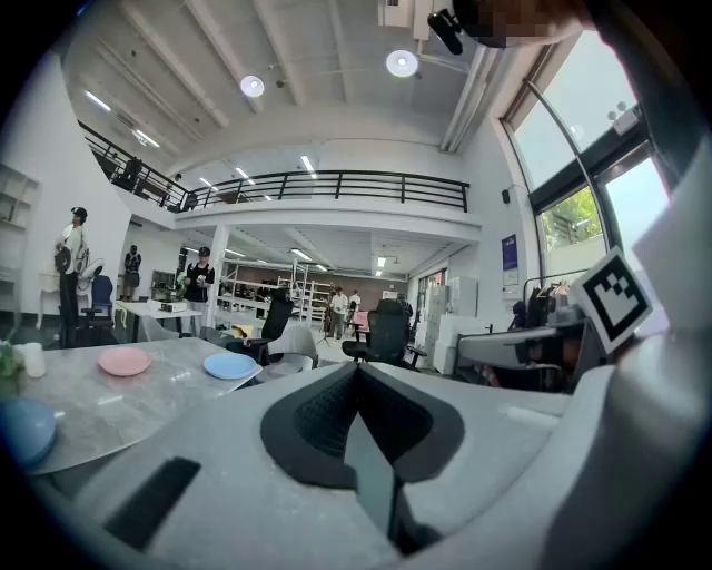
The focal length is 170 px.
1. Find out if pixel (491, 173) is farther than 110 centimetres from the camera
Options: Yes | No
Yes
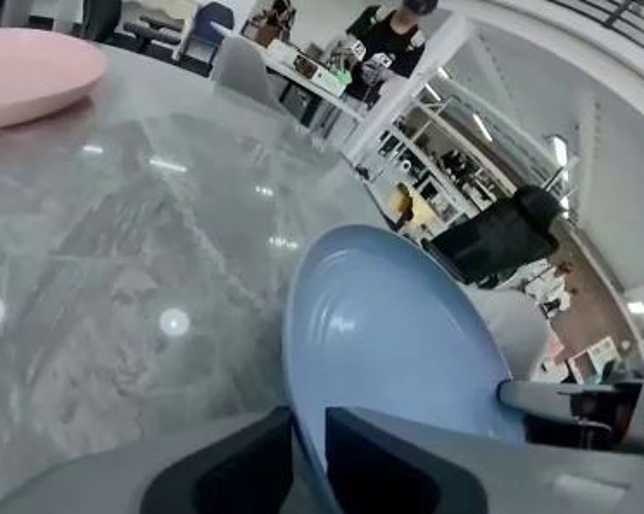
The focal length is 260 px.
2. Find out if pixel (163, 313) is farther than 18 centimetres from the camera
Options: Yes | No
No
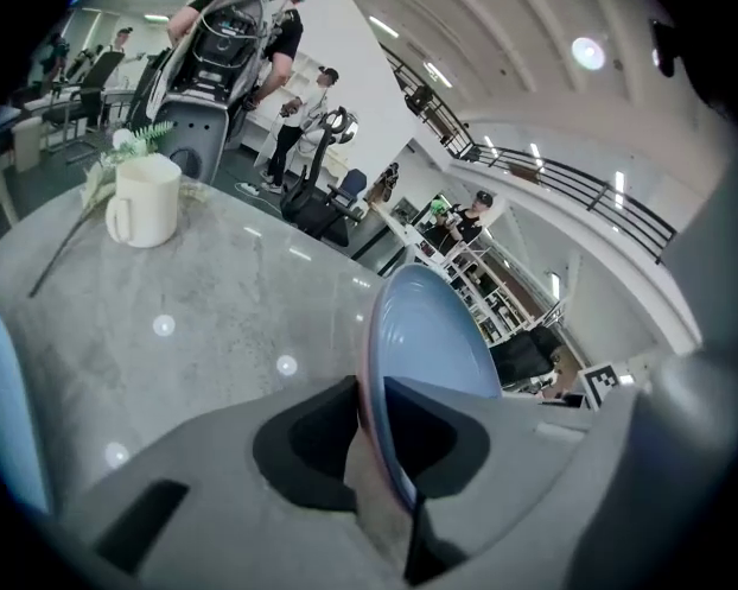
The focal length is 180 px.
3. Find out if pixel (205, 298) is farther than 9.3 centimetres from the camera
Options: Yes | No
Yes
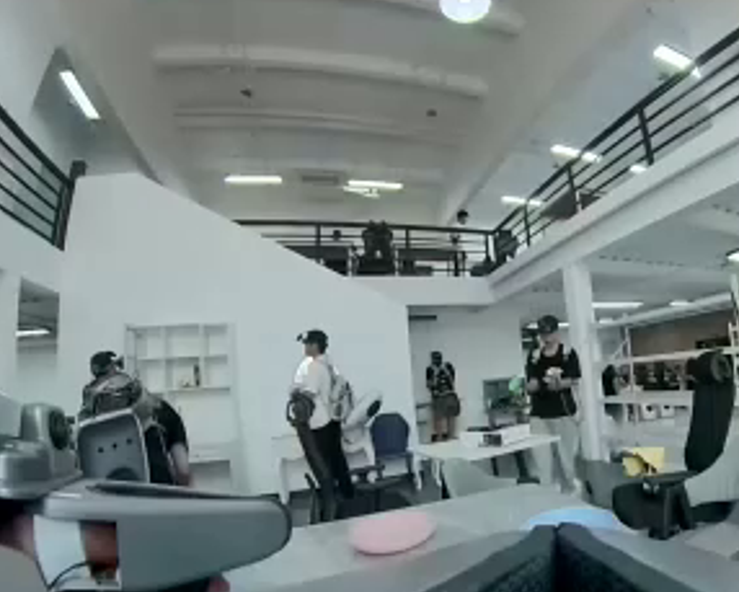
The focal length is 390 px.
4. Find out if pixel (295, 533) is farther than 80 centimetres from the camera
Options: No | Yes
Yes
